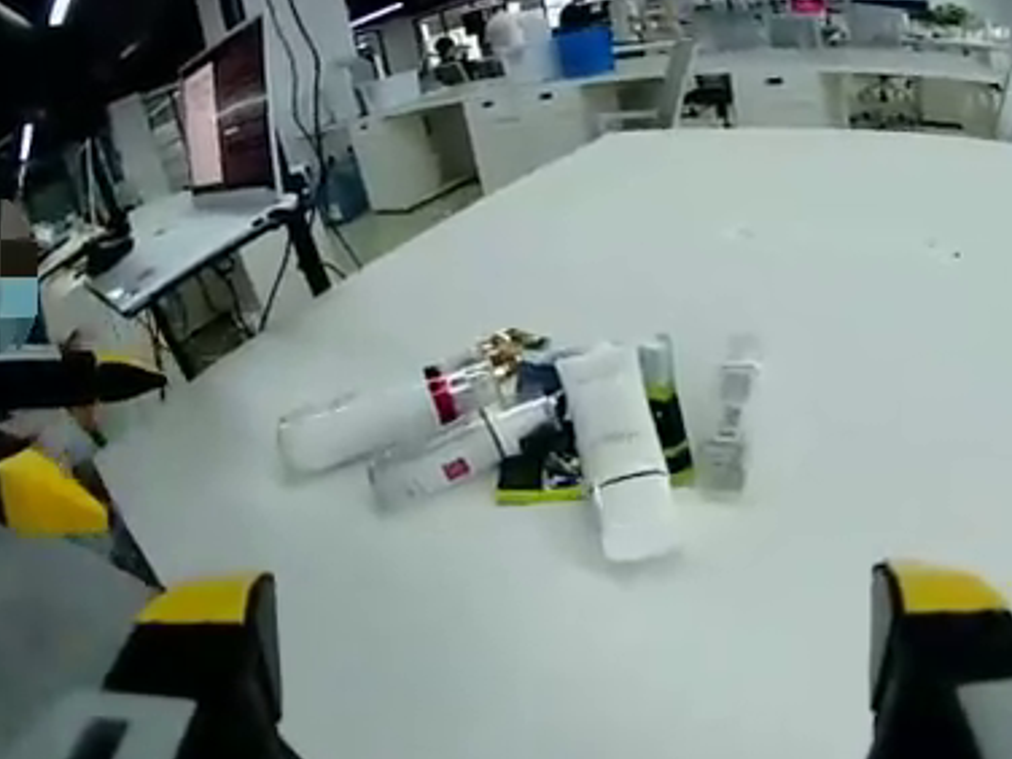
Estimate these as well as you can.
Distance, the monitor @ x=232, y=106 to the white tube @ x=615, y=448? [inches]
27 in
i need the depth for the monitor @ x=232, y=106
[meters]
0.62 m
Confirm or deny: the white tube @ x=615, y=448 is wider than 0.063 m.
no
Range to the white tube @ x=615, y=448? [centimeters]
30 cm
